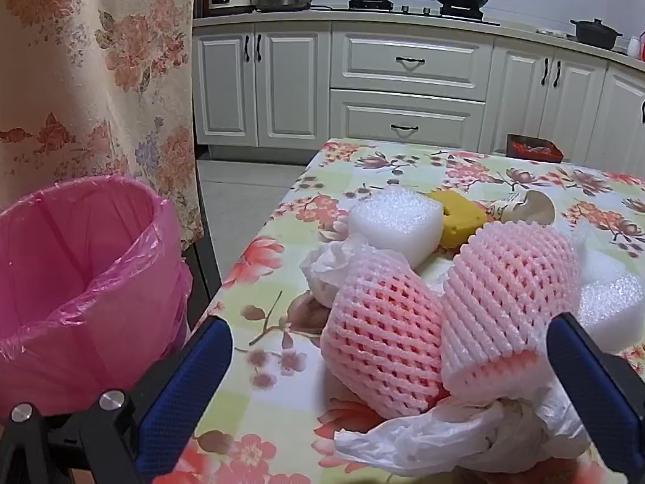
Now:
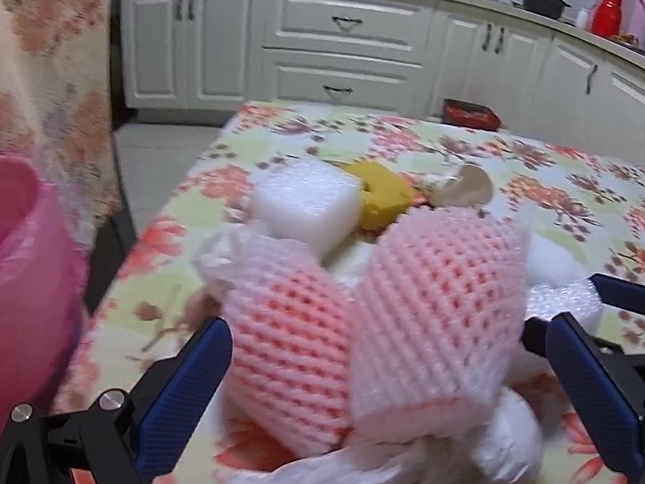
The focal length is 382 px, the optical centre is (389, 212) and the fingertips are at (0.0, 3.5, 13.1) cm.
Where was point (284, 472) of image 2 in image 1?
[385, 427]
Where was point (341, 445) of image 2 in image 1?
[430, 409]
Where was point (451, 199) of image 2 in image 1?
[519, 218]
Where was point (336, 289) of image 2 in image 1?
[426, 289]
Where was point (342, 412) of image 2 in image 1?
[432, 382]
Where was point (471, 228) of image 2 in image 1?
[535, 233]
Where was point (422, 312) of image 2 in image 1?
[500, 292]
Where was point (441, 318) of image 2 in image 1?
[515, 295]
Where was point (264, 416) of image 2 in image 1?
[366, 388]
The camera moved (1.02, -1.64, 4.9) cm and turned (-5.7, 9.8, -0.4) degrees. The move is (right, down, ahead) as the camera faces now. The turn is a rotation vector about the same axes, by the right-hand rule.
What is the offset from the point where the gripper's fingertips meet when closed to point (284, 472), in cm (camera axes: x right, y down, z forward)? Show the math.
Match in image 1: (385, 427)
Lens distortion: too large to triangulate
Depth by eye ≈ 11.7 cm
Right of the camera ≈ -4.0 cm
Down from the camera ≈ 9.9 cm
Offset = (right, down, depth) - fingertips = (-4.0, 9.9, 11.7) - (0.0, 3.5, 13.1) = (-4.0, 6.4, -1.4) cm
Between the fingers? no
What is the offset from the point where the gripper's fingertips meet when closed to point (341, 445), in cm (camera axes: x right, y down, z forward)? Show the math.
Match in image 1: (430, 409)
Lens distortion: too large to triangulate
Depth by eye ≈ 14.5 cm
Right of the camera ≈ -2.1 cm
Down from the camera ≈ 10.3 cm
Offset = (right, down, depth) - fingertips = (-2.1, 10.3, 14.5) - (0.0, 3.5, 13.1) = (-2.1, 6.8, 1.4) cm
Between the fingers? no
